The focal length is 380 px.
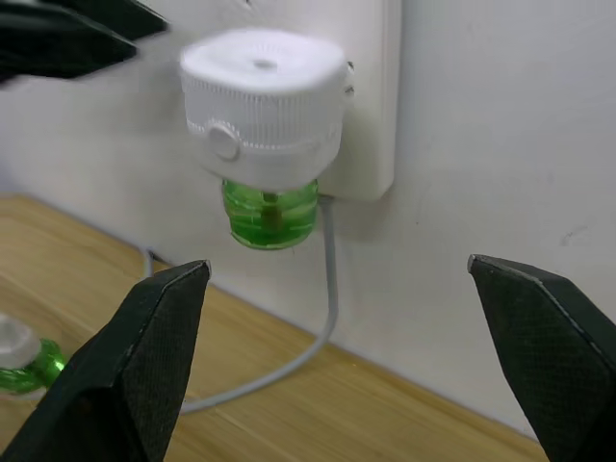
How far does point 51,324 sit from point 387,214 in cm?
31.8

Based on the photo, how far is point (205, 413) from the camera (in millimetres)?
275

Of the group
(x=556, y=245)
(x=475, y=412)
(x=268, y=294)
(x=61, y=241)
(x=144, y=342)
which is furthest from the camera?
(x=61, y=241)

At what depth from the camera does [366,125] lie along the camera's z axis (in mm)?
179

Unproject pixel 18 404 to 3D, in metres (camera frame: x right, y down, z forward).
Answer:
(-0.218, 0.129, 0.281)

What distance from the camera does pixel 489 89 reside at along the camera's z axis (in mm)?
156

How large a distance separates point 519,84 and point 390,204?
8.3 cm

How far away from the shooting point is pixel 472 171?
0.583ft

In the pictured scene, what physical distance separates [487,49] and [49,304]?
40.6 centimetres

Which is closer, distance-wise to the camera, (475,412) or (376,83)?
(376,83)

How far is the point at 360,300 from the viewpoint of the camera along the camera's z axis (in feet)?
0.88

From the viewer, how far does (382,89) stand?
16.6 cm

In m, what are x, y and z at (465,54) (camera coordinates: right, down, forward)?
(0.064, -0.073, 0.152)

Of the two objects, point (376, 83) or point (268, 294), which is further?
point (268, 294)

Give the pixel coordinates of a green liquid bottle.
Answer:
(270, 213)

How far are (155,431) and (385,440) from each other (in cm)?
24.3

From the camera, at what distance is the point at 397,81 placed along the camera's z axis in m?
0.17

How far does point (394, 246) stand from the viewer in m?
0.22
